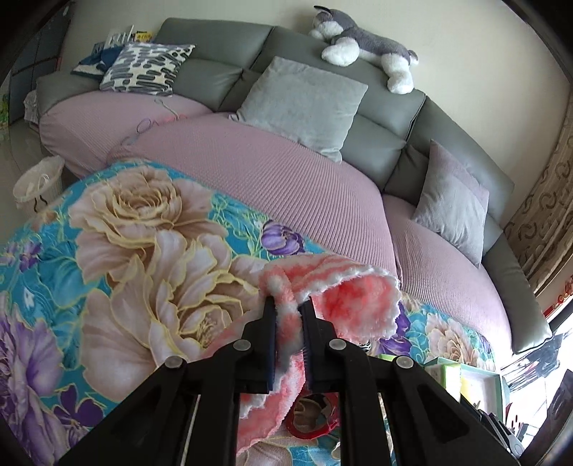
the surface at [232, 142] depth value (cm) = 50.4
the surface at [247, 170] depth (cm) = 43.9
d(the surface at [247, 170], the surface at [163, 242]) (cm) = 26.2
